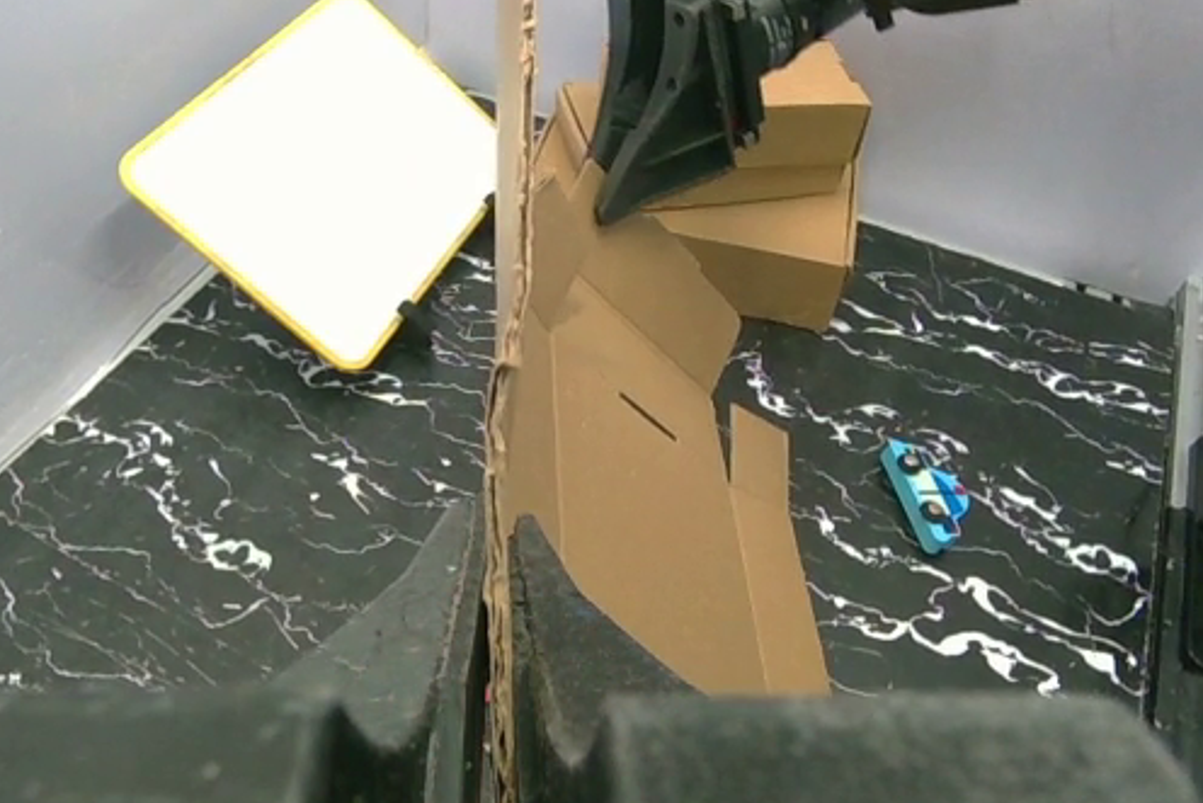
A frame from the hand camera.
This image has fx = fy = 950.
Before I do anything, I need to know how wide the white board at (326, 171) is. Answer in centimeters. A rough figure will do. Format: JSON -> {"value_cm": 21}
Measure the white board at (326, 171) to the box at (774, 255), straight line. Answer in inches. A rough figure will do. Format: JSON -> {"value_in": 13}
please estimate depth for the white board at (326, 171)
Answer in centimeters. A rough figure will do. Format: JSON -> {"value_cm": 71}
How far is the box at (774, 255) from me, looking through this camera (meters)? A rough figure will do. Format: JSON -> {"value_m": 0.71}
